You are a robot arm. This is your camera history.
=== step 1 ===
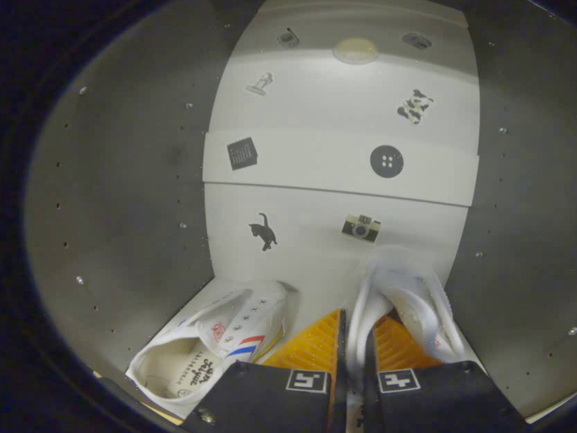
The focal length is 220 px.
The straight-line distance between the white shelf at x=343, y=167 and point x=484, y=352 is 0.278 meters.
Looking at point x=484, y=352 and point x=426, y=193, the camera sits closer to point x=484, y=352.
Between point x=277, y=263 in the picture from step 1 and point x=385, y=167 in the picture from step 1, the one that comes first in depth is point x=385, y=167 in the picture from step 1.
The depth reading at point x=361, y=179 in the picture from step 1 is 0.229 meters.
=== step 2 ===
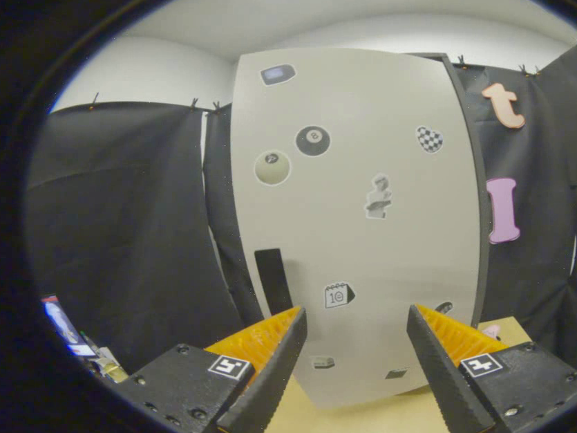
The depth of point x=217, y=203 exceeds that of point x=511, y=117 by 0.711 meters.
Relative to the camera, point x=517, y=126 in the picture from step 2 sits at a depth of 0.479 meters.
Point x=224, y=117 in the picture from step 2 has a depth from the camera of 1.185 meters.
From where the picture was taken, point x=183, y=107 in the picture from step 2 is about 1.004 meters away.
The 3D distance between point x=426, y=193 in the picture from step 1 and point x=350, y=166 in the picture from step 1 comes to 0.094 meters.
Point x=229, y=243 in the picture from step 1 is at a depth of 0.289 meters.
